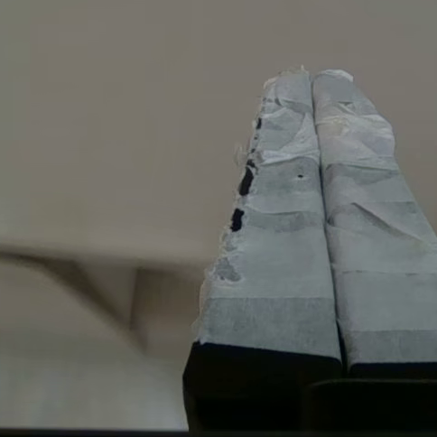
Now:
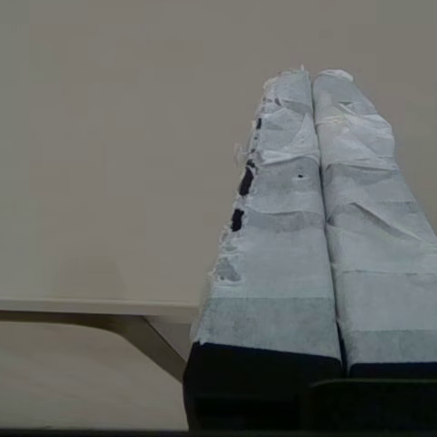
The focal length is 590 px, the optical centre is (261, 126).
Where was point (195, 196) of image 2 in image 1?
[133, 137]
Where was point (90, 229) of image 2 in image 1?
[19, 162]
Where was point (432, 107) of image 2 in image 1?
[379, 71]
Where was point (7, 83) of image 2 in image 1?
out of view
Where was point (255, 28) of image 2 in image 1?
out of view
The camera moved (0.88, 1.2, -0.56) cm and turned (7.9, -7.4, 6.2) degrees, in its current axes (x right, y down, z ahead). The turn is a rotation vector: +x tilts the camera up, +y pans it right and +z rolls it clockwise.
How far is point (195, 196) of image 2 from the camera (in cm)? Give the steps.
Match in image 1: (133, 137)
Lens distortion: small
With the camera's turn undone = (133, 137) rotated by (-7.9, 7.4, -6.2) degrees = (216, 228)
Shift in y = 228 - 196 = 32 px
Pixels from centre = 228 - 126 = 102 px
Depth = (focal length * move down - pixels from centre * move ahead) / shift = (590 * 1.2 - 102 * (-0.56)) / 32 = (708 - (-57.12)) / 32 = 765.12 / 32 = 23.9 cm
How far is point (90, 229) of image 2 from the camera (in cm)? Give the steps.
Match in image 1: (19, 162)
Lens distortion: small
With the camera's turn undone = (19, 162) rotated by (-7.9, 7.4, -6.2) degrees = (109, 263)
Shift in y = 263 - 229 = 34 px
Pixels from centre = 263 - 126 = 137 px
Depth = (focal length * move down - pixels from centre * move ahead) / shift = (590 * 1.2 - 137 * (-0.56)) / 34 = (708 - (-76.72)) / 34 = 784.72 / 34 = 23.1 cm
